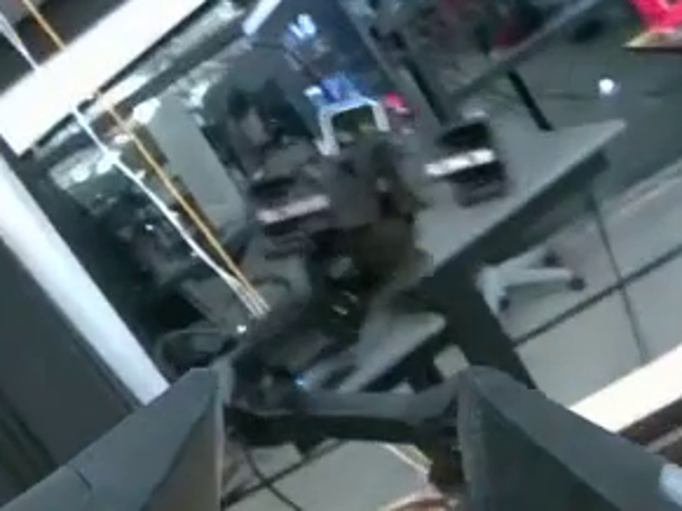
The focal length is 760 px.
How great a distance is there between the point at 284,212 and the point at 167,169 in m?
3.704

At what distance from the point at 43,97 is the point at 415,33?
2.043 m

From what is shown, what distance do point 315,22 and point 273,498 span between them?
90.12 inches

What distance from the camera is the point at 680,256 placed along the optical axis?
122.27 inches

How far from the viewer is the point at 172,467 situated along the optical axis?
0.239ft

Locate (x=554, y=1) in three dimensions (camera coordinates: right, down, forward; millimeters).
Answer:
(1131, -1364, 4197)

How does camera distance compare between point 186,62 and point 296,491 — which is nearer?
point 296,491

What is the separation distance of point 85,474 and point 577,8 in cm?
449.1

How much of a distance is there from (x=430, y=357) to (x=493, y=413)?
1118 millimetres

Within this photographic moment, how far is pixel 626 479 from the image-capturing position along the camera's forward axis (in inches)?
2.84

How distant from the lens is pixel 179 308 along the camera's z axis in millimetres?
4292

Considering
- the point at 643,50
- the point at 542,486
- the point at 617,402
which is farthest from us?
the point at 643,50

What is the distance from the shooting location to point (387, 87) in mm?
1283

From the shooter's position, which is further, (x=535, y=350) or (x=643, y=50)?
(x=535, y=350)

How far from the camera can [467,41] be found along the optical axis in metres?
4.254

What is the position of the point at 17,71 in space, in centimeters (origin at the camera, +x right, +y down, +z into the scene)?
(-170.1, -96.6, 387.2)

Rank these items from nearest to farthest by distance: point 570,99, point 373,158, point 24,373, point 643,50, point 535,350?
1. point 373,158
2. point 643,50
3. point 535,350
4. point 24,373
5. point 570,99

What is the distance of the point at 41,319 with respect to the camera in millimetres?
3574

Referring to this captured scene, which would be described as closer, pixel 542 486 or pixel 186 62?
pixel 542 486

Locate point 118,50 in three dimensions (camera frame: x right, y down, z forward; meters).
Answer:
(-1.170, -1.073, 3.910)

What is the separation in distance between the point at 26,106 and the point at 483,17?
2.503 metres

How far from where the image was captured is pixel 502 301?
3.626 m

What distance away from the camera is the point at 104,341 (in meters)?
3.917
